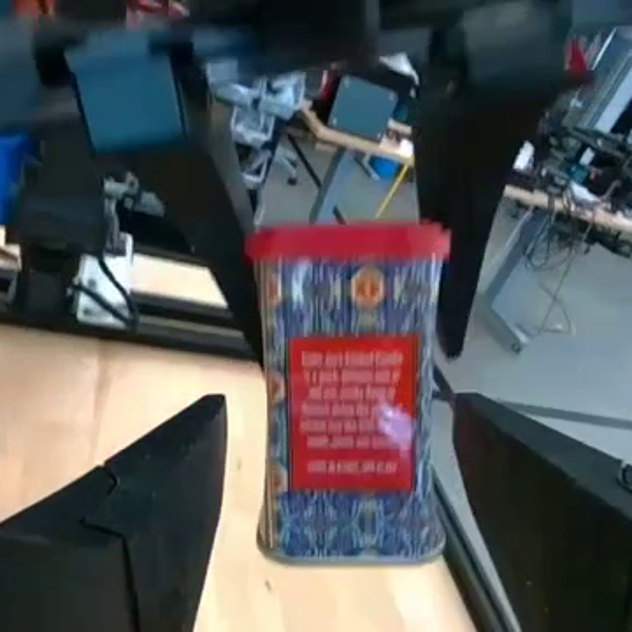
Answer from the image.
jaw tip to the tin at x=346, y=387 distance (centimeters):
1.9
